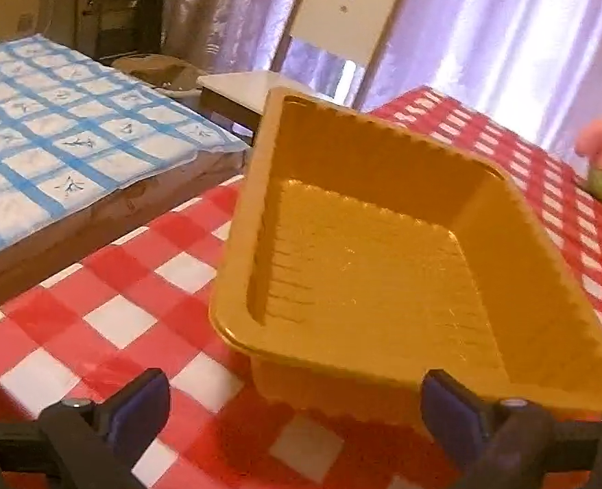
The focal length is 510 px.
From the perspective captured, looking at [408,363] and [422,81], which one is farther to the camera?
[422,81]

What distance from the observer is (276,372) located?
0.204 m

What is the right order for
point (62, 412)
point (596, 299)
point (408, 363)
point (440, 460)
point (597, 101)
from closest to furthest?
1. point (62, 412)
2. point (408, 363)
3. point (440, 460)
4. point (596, 299)
5. point (597, 101)

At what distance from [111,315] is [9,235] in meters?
0.500

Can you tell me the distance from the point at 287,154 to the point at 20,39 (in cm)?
127.0

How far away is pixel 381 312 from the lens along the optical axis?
30.4 centimetres

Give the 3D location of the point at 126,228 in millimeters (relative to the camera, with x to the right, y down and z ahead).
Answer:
(-304, -28, 856)

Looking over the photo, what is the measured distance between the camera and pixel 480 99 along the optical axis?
5.025 ft

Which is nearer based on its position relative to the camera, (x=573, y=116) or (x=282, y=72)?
(x=573, y=116)

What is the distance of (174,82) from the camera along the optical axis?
1920mm

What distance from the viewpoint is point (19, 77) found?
1.033m

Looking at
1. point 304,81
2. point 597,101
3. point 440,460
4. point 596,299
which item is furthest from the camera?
point 304,81

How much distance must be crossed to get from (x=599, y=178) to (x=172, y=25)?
1.903 m

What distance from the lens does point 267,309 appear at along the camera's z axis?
27.5 centimetres

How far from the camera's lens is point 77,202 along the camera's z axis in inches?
28.54

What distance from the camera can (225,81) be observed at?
1.503 metres

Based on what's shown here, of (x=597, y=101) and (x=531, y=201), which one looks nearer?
(x=531, y=201)

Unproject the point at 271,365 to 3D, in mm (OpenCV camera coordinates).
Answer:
(-12, 49, 202)

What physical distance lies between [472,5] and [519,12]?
15.2cm

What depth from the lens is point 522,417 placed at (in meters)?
0.088

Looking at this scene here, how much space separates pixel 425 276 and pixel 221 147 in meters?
0.744

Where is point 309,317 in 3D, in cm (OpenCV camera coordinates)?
(0.5, 4.0, 28.1)
